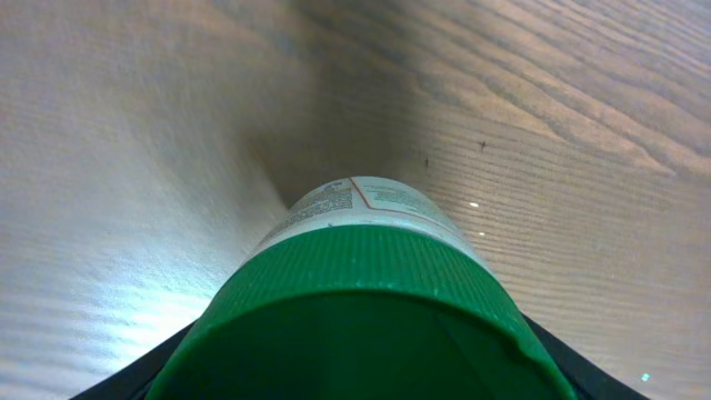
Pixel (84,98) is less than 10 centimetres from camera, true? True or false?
False.

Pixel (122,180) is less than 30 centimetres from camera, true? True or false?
True.

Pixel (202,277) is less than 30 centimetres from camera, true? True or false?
True.

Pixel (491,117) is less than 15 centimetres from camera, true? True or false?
False.

